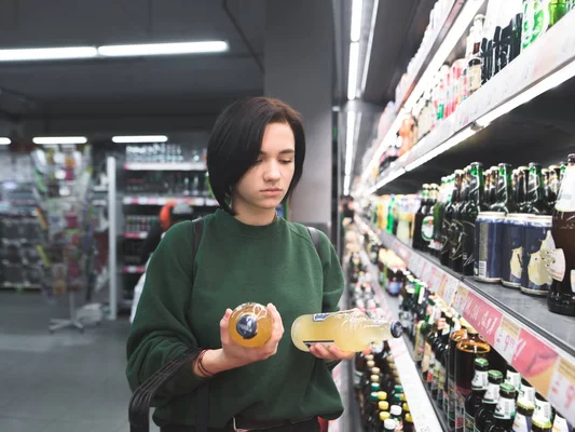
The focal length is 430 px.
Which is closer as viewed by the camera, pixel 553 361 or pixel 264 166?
pixel 553 361

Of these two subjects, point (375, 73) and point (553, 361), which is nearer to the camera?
point (553, 361)

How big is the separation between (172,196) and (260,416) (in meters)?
5.85

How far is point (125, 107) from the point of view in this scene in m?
10.8

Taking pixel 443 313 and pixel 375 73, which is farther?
pixel 375 73

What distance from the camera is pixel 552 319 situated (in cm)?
90

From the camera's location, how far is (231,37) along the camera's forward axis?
6793 mm

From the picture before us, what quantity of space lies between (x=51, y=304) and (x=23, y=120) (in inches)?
296

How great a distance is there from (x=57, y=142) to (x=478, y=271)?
11840 millimetres

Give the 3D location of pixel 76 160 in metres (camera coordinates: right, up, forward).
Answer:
(-3.01, 0.79, 6.24)

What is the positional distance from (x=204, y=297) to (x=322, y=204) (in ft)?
9.74

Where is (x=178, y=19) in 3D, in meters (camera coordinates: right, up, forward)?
(-1.52, 2.73, 6.07)

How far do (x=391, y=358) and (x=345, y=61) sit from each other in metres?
4.24

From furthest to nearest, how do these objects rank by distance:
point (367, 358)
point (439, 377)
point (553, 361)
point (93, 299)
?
point (93, 299) → point (367, 358) → point (439, 377) → point (553, 361)

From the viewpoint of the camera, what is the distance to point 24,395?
3.91m

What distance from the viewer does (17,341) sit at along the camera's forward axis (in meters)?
5.53

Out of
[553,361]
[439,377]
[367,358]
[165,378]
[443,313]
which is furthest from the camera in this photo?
[367,358]

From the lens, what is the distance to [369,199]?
719cm

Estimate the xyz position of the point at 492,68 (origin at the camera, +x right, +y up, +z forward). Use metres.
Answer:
(0.65, 0.47, 1.36)

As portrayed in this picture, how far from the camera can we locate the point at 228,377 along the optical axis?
1095 mm

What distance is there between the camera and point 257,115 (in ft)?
3.64

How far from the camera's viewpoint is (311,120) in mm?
3926

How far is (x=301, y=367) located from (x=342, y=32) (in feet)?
16.0
